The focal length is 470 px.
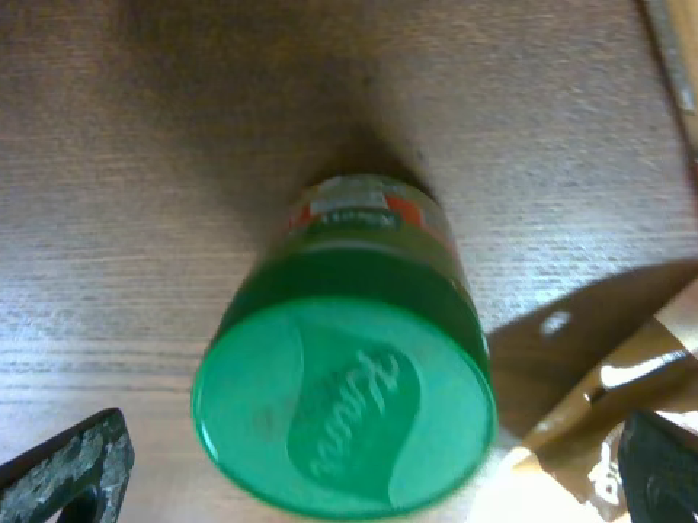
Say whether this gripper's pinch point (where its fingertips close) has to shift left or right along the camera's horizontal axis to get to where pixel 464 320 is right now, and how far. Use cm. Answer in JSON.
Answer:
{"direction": "right", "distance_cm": 1.9}

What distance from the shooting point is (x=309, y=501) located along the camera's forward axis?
4.48 inches

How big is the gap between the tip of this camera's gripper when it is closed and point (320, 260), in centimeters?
3.7

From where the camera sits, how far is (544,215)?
0.16m

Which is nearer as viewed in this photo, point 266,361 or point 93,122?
point 266,361

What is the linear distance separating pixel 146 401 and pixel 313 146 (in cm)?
14.4

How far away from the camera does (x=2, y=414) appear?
232mm

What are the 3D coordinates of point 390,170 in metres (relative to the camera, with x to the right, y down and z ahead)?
(0.014, -0.031, 0.161)

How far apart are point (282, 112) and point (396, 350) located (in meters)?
0.10

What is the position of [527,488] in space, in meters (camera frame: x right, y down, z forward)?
(0.070, 0.089, 0.180)

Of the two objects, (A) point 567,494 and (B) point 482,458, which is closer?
(B) point 482,458

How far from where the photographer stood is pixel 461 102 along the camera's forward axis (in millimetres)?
148

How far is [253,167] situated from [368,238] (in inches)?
2.84

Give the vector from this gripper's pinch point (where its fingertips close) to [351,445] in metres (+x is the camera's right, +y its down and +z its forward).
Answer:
(-0.005, 0.006, 0.010)

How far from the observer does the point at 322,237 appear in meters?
0.11

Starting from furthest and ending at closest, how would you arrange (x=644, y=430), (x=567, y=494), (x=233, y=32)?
(x=567, y=494), (x=233, y=32), (x=644, y=430)

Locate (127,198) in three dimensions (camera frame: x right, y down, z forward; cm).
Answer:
(-8.0, -2.3, 17.5)

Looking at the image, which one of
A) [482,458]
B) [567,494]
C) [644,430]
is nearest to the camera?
[644,430]

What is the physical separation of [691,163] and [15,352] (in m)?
0.28

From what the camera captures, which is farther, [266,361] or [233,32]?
[233,32]

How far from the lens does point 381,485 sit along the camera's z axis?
0.359 feet

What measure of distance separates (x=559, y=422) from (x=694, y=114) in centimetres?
11.4

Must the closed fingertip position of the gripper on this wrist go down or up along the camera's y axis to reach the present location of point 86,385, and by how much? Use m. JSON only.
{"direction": "down", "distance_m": 0.021}

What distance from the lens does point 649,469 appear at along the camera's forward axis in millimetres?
77

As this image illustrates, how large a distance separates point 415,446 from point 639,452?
0.144 ft

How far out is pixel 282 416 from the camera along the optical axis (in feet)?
0.33

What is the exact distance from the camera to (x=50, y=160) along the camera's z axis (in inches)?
6.73
